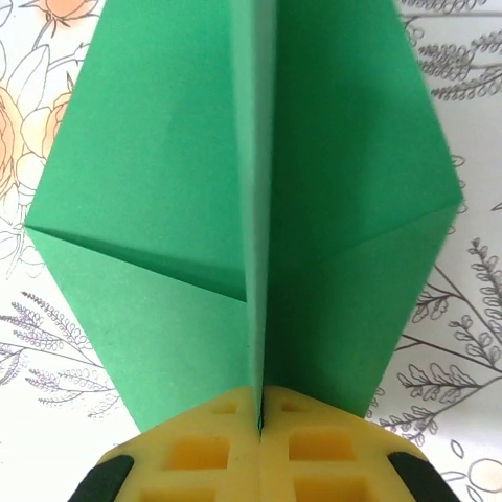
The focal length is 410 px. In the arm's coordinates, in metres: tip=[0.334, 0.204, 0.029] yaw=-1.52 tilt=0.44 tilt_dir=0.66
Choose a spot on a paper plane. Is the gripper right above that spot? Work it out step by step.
Paper plane: at (157, 209)
Spot straight below the gripper: (275, 377)
Gap right in the image ≈ -0.019 m
Gap up in the image ≈ 0.045 m
Image right, in the arm's axes = (cos(yaw), sin(yaw)) = (cos(-1.52), sin(-1.52)) = (0.051, -0.999)
Image up, in the arm's axes = (-sin(yaw), cos(yaw)) = (0.999, 0.051)
Move = gap right × image right + gap up × image up = -0.019 × (0.051, -0.999) + 0.045 × (0.999, 0.051) = (0.044, 0.021) m
Target = tip + move = (0.334, 0.204) + (0.044, 0.021) = (0.378, 0.225) m
Distance to move = √(0.044² + 0.021²) = 0.049 m
Lined up (within 0.02 m)? 0.049 ≥ 0.02, so no
